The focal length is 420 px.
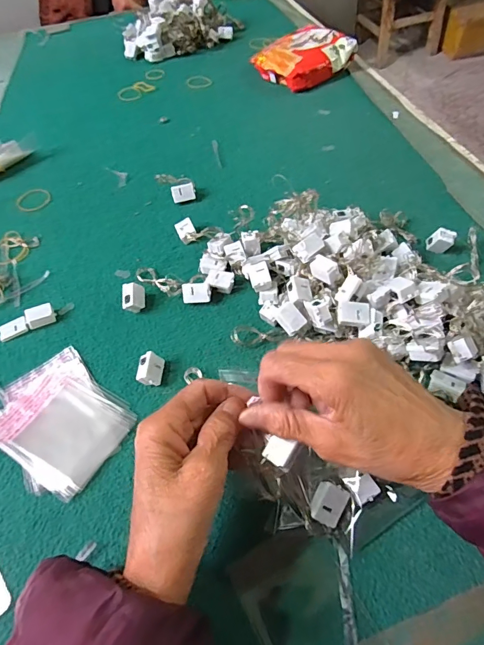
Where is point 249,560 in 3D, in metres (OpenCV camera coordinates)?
(0.005, 0.165, 0.289)

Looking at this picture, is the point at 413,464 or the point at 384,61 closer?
the point at 413,464

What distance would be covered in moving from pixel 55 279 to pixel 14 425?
6.66 inches

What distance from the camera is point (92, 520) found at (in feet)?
1.023

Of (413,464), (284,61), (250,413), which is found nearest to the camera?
(413,464)

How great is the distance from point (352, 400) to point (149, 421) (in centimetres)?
12.0

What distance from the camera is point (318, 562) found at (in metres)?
0.286

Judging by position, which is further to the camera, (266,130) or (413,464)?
(266,130)

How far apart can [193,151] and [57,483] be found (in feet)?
1.468

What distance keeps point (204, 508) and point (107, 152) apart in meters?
0.523

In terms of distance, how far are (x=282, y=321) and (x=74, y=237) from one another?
0.284 meters

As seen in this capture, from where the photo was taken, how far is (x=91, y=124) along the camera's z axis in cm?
62.9

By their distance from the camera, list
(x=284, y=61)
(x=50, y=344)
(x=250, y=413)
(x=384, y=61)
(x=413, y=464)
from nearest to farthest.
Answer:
(x=413, y=464) → (x=250, y=413) → (x=50, y=344) → (x=284, y=61) → (x=384, y=61)

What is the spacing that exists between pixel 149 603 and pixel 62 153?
0.582 metres

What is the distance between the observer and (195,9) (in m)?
0.731

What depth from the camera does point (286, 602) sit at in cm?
27.4

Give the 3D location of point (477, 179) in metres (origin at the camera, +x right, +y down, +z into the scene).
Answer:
(0.286, -0.173, 0.504)

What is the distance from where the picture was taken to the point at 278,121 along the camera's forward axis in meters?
0.616

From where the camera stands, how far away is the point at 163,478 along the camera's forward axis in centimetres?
23.2

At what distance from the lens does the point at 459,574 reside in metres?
0.276

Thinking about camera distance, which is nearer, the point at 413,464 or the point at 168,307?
the point at 413,464

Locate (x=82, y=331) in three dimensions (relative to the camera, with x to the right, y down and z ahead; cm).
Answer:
(-15.8, 0.9, 41.4)

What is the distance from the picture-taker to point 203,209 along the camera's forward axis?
50.9 centimetres
